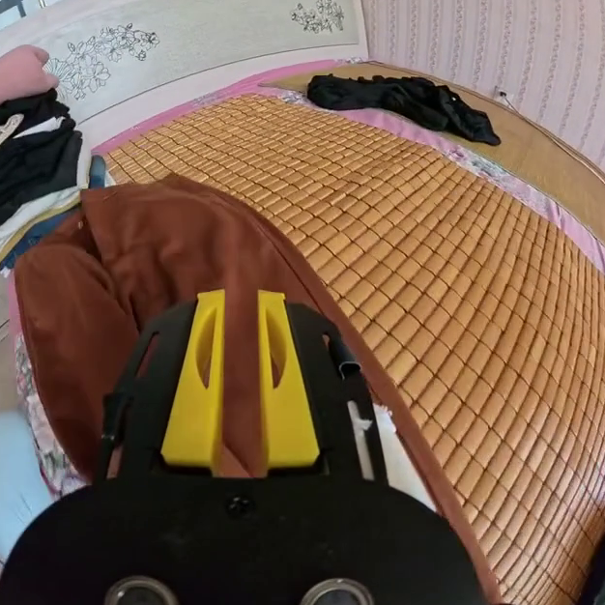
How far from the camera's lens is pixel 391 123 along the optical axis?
2.191 feet

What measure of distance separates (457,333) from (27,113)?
2.416 feet

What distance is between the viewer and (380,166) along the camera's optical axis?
0.517 m

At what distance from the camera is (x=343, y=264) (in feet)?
1.213

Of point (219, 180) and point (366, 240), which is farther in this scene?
point (219, 180)

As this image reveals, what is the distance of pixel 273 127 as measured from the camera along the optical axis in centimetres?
63.0

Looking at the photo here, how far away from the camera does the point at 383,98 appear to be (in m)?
0.717

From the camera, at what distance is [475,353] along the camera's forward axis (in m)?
0.303

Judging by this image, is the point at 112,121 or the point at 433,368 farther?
the point at 112,121

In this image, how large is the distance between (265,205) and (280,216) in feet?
0.134

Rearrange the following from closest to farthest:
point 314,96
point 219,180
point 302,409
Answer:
point 302,409 → point 219,180 → point 314,96

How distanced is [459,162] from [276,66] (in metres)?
0.949

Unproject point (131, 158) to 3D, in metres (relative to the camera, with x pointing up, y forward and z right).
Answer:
(0.393, 0.567, -0.440)

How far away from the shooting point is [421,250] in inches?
15.34

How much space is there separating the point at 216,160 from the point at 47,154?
0.348 metres

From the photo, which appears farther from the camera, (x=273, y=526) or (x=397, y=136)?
(x=397, y=136)

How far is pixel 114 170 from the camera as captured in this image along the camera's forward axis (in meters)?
0.538

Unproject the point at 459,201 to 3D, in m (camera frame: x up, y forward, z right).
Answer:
(0.186, 0.469, 0.310)

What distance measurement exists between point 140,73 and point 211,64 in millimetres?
287

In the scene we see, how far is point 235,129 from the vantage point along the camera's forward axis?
0.626 meters

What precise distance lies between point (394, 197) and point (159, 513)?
513 mm

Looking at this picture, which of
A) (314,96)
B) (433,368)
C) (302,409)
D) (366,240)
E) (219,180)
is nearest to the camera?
(302,409)

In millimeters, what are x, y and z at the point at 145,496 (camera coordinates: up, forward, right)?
(-40, 41, -29)
